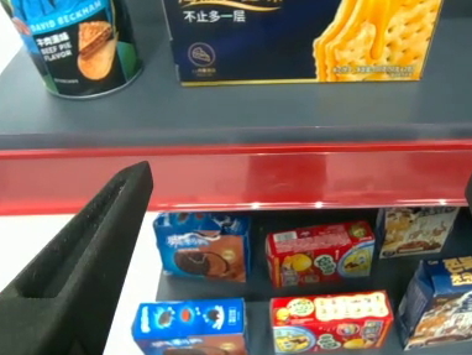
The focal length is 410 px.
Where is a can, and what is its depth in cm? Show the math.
Pixel: (67, 11)
Opposite edges: (23, 40), (128, 12)
Apparent size = sqrt((128 - 23)**2 + (40 - 12)**2) = 109 px
Actual size ~ 6.6 cm
Depth = focal length * actual size / apparent size = 410 * 6.6 / 109 = 24.8 cm
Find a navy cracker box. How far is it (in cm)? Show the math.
Pixel: (278, 29)
Opposite edges: (169, 30), (434, 30)
Apparent size = 434 - 169 = 265 px
Actual size ~ 17.3 cm
Depth = focal length * actual size / apparent size = 410 * 17.3 / 265 = 26.8 cm
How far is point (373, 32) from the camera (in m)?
0.27
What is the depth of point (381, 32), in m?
0.27
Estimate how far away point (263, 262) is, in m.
0.67
